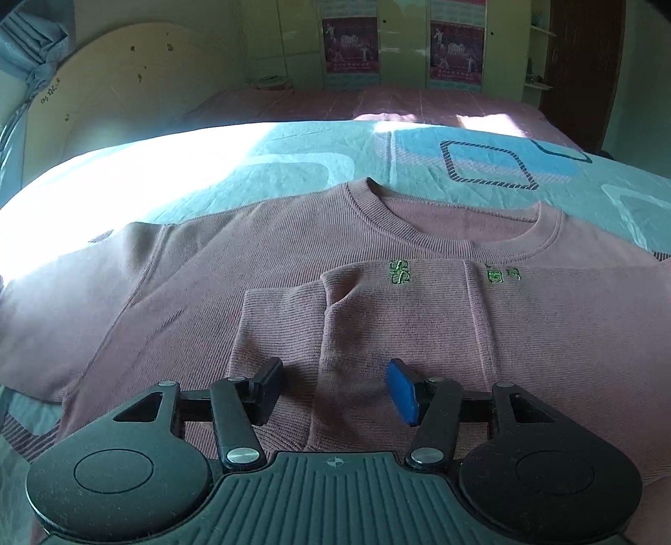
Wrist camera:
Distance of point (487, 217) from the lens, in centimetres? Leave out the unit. 23.4
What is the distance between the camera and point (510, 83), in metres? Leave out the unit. 1.657
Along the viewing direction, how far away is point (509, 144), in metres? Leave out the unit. 0.351
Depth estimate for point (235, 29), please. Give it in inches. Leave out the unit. 62.3
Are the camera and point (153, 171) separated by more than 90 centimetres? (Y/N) N
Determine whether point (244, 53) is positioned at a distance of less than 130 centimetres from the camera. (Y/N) N
